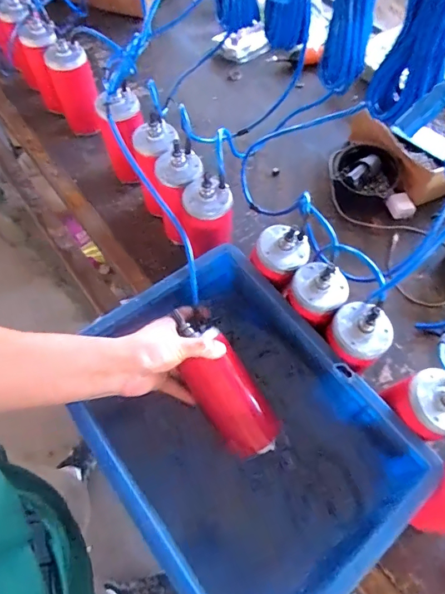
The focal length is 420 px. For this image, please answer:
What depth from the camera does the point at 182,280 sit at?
0.569 meters

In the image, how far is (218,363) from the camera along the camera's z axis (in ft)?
1.760

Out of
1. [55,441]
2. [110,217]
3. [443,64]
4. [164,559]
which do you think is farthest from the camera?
[55,441]

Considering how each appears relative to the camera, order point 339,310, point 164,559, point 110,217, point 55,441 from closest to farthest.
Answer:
point 164,559 → point 339,310 → point 110,217 → point 55,441

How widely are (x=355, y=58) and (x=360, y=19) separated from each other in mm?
47

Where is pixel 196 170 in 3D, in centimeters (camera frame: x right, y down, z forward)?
(-3.9, -19.5, 63.7)

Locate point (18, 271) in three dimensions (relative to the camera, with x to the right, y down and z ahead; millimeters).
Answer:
(-792, -102, 1663)

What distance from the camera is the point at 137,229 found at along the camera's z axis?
781mm

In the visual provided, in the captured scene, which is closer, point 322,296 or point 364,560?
point 364,560

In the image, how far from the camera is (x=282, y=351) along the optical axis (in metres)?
0.576

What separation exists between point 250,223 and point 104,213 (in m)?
0.287

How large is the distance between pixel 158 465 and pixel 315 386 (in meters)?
0.231

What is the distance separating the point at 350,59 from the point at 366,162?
1.143ft

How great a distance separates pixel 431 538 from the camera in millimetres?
549

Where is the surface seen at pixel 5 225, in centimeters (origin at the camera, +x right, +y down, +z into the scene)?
(-82.4, -27.3, 162.1)

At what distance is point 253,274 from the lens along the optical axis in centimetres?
60.1

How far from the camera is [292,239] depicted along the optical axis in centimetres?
55.2

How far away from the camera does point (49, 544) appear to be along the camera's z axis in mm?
432

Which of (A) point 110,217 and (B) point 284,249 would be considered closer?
(B) point 284,249

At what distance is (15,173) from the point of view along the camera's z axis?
85.2 centimetres

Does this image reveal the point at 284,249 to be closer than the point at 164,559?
No

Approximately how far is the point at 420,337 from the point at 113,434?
507 millimetres

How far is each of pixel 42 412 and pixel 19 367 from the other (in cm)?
92.9
